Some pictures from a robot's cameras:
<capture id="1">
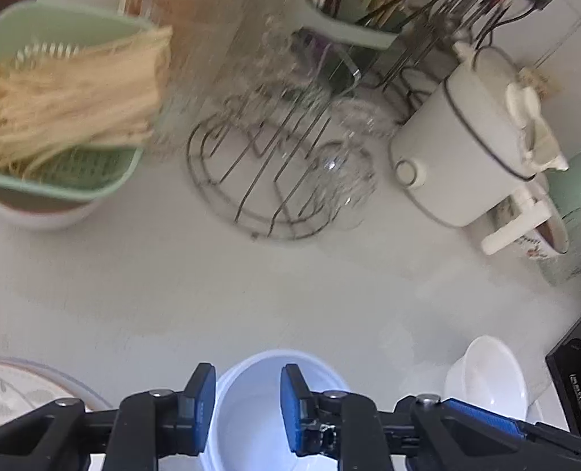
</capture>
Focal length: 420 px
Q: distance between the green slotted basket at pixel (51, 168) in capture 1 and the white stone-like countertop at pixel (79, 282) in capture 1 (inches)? 3.8
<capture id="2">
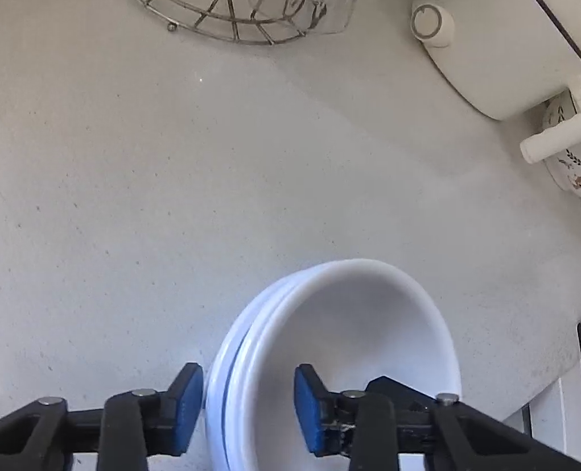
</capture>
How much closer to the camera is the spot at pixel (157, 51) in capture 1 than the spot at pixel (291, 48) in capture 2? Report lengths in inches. 1.7
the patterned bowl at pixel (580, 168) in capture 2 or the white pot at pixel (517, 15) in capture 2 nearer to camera white pot
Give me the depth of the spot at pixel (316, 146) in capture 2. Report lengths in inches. 10.3
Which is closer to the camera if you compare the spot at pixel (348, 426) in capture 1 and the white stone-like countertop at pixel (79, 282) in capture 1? spot at pixel (348, 426) in capture 1
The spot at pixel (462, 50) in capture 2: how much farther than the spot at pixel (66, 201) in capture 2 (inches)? 6.7
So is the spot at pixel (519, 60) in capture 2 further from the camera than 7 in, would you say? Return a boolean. true
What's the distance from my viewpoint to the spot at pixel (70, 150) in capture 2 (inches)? 7.2
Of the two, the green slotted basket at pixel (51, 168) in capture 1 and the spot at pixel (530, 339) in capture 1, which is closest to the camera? green slotted basket at pixel (51, 168) in capture 1
